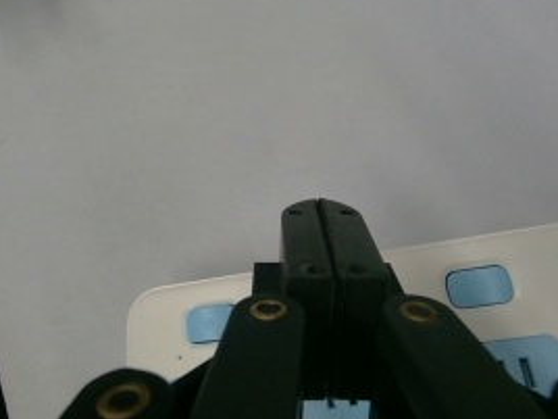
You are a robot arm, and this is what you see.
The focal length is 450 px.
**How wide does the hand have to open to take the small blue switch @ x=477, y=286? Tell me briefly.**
1.1 centimetres or so.

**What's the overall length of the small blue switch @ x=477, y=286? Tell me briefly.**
Approximately 1.8 centimetres.

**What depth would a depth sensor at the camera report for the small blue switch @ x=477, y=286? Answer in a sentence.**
The depth is 13.4 centimetres.

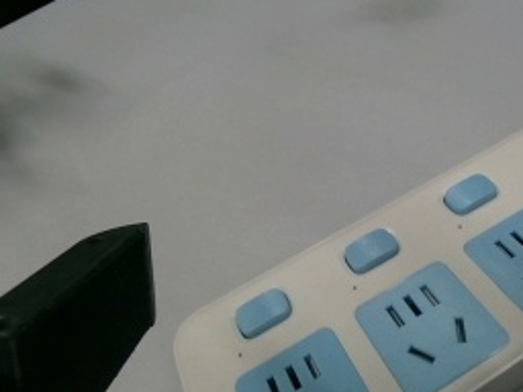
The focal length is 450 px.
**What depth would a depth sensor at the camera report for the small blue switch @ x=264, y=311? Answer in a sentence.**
The depth is 14.8 centimetres.

